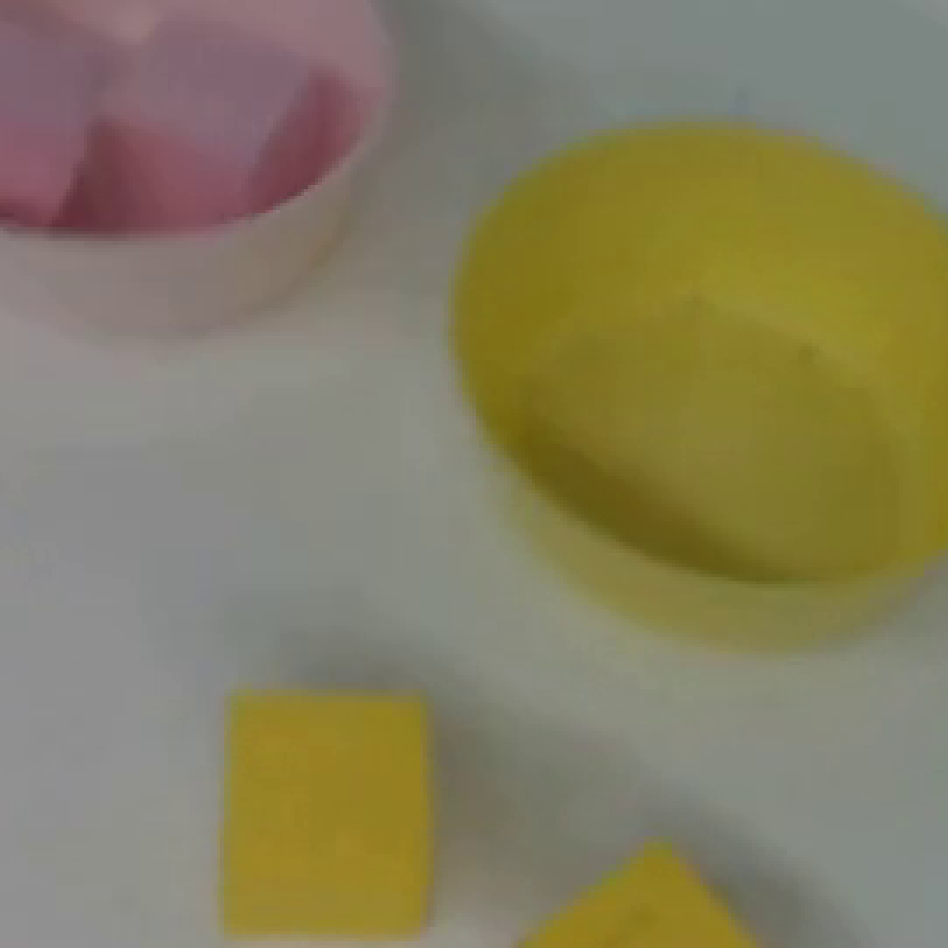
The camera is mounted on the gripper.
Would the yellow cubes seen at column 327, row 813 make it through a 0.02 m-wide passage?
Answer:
No.
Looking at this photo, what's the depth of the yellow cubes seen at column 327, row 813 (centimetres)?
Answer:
39.2
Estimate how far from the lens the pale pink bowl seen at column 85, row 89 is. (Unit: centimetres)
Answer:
49.8
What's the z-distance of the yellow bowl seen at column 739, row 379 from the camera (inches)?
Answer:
20.2
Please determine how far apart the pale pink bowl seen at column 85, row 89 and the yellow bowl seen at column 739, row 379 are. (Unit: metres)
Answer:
0.167
